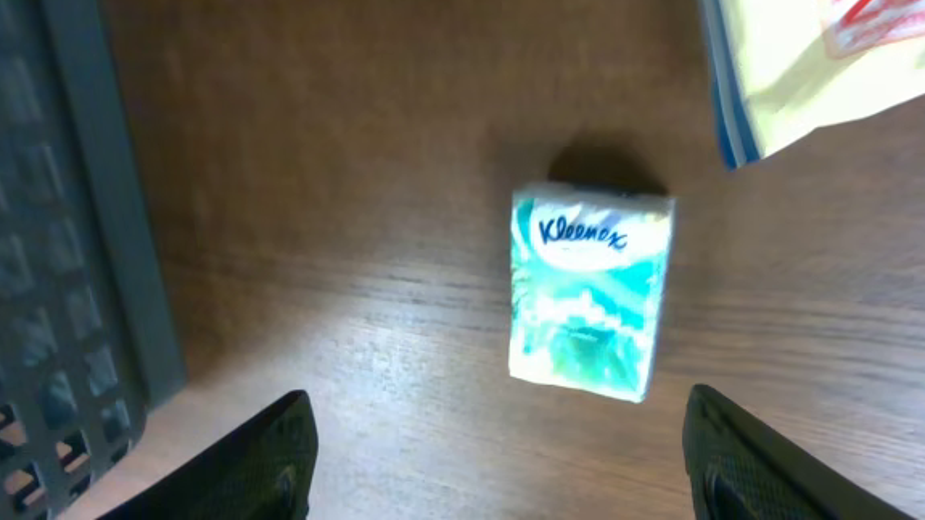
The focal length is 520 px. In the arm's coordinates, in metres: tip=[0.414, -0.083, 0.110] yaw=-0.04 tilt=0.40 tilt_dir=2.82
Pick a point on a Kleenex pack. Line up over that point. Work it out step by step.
Kleenex pack: at (592, 237)
Spot straight below the gripper: (600, 254)
Gap right in the image ≈ -0.003 m
Gap up in the image ≈ 0.005 m
Image right, in the arm's axes = (cos(yaw), sin(yaw)) = (cos(-0.04), sin(-0.04)) = (0.999, -0.040)
Image up, in the arm's axes = (-sin(yaw), cos(yaw)) = (0.040, 0.999)
Move = gap right · image right + gap up · image up = -0.003 · (0.999, -0.040) + 0.005 · (0.040, 0.999) = (-0.003, 0.005) m
Target = tip + move = (0.414, -0.083) + (-0.003, 0.005) = (0.411, -0.078) m
Distance to move = √((-0.003)² + 0.005²) = 0.006 m
Lined up to begin with (within 0.02 m)? 0.006 < 0.02, so yes
